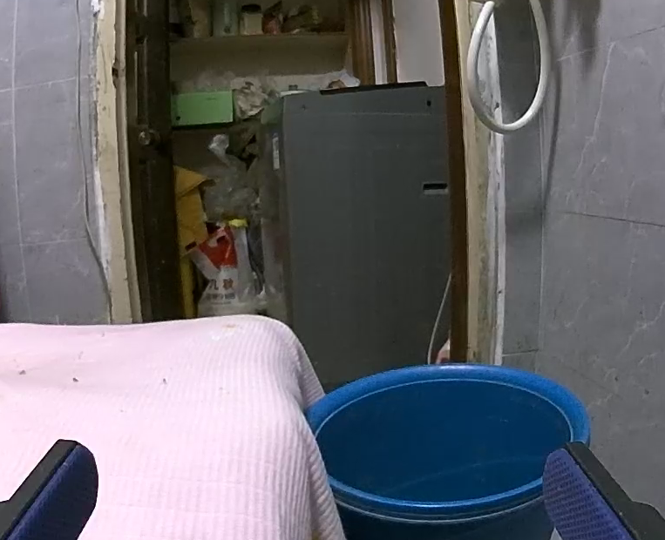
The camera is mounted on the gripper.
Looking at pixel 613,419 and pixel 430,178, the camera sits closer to pixel 613,419.
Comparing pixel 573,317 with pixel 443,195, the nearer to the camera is pixel 573,317.
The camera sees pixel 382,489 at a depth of 0.59 m.
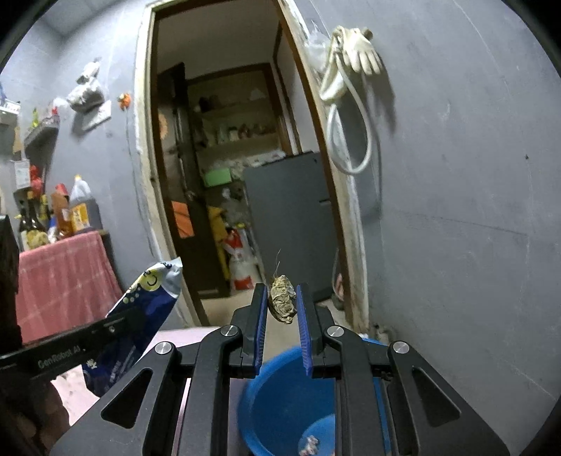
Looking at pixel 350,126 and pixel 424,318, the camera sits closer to pixel 424,318.
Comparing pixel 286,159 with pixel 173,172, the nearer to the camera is pixel 286,159.
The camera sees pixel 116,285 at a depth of 0.63 m.
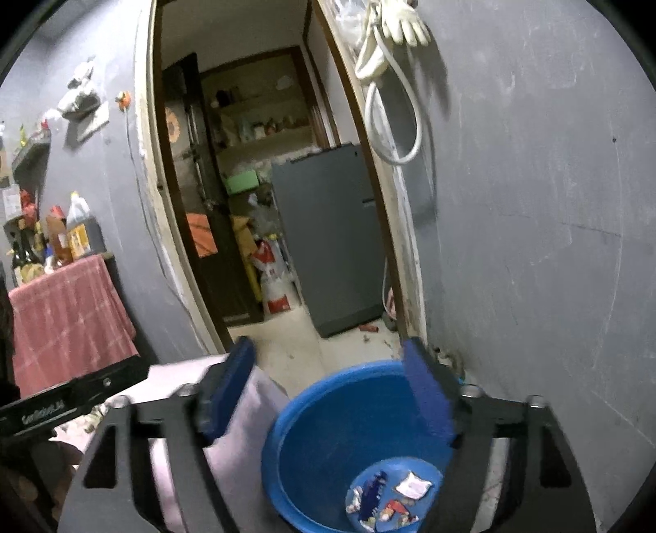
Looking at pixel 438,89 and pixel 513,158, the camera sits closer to pixel 513,158.
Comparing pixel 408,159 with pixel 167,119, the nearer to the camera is pixel 408,159.
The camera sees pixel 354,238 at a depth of 1.13 m.
